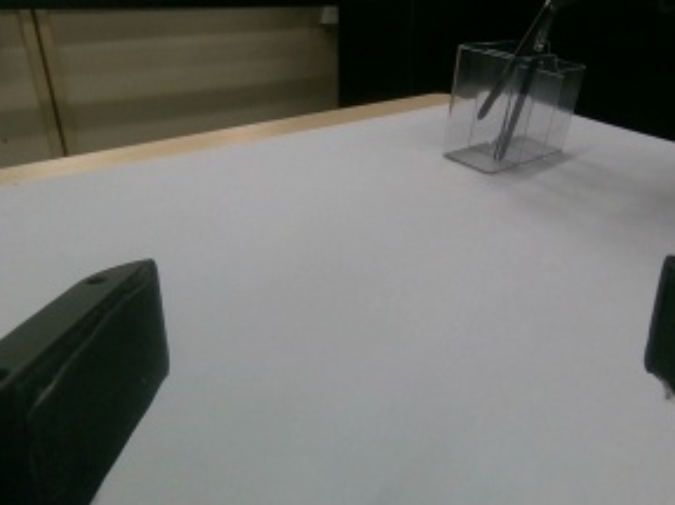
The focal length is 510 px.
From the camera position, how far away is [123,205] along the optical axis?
0.363 m

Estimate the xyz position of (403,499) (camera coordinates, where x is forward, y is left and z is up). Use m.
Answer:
(0.180, -0.023, -0.087)

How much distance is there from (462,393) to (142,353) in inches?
6.75

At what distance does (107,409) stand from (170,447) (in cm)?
13.6

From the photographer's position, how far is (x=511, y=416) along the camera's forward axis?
0.701 ft

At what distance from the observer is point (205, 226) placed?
13.50 inches

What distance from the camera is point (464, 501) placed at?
180 millimetres

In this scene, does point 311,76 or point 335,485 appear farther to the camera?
point 311,76

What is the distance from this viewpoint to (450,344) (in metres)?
0.252

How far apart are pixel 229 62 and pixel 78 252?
58.63 inches

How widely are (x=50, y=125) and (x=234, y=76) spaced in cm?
57.4

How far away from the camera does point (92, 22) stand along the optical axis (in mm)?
1354

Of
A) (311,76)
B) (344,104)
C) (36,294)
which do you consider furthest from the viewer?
(311,76)

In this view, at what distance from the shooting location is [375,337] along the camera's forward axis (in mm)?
254

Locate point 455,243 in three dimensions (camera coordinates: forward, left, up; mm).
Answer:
(340, -79, 6)

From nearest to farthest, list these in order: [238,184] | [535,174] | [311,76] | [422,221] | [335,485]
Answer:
[335,485] < [422,221] < [238,184] < [535,174] < [311,76]

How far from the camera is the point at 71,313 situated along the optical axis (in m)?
0.071

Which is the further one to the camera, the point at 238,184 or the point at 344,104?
the point at 344,104

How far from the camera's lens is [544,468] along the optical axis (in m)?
0.193

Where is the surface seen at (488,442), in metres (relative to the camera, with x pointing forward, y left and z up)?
(0.201, -0.060, -0.076)

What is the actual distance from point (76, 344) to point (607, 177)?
1.615ft

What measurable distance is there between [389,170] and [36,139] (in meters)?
1.286

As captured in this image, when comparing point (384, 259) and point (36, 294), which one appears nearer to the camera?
point (36, 294)
